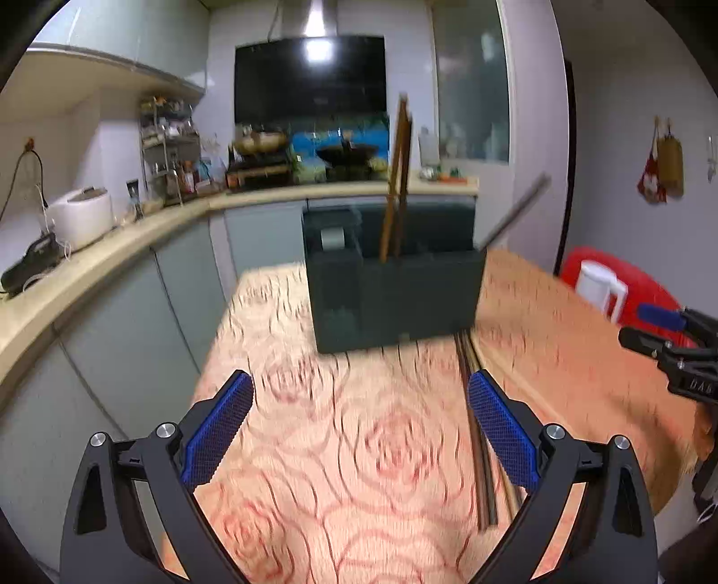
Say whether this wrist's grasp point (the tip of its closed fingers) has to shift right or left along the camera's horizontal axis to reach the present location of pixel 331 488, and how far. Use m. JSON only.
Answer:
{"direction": "left", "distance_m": 0.021}

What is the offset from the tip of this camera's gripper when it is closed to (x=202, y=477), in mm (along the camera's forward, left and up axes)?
(-71, 46, -18)

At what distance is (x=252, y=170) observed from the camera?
3.542 ft

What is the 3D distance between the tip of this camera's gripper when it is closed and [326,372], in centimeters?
18.3

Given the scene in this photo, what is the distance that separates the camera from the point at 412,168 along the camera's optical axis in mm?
1559

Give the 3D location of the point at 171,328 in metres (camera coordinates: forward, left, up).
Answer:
(0.719, 0.585, -0.095)

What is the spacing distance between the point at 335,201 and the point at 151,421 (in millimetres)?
1020

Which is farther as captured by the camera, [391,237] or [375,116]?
[375,116]

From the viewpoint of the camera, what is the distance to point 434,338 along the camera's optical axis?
1.134 ft

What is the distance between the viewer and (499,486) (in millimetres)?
166

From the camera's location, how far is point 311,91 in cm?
117.2

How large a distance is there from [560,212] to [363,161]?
3.092ft

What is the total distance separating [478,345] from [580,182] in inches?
90.93

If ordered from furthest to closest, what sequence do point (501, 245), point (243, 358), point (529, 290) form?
point (501, 245)
point (529, 290)
point (243, 358)

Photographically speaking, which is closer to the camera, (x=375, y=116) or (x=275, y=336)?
(x=275, y=336)

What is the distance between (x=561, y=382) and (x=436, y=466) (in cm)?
19.3

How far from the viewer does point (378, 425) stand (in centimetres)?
23.7

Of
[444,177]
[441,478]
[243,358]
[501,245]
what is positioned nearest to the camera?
[441,478]

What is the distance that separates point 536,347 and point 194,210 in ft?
3.610

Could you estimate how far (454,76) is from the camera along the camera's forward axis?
1054mm

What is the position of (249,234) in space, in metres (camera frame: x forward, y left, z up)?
(1.101, 0.468, 0.271)

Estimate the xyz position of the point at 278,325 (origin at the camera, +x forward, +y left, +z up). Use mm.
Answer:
(388, 116, -39)

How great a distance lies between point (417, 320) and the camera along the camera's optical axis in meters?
0.324

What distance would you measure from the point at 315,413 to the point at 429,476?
12.4 centimetres

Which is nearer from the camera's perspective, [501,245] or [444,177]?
[501,245]

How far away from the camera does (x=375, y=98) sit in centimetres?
123.3

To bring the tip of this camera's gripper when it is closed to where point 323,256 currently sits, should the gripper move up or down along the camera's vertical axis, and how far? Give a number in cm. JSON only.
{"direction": "up", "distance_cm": 7.5}
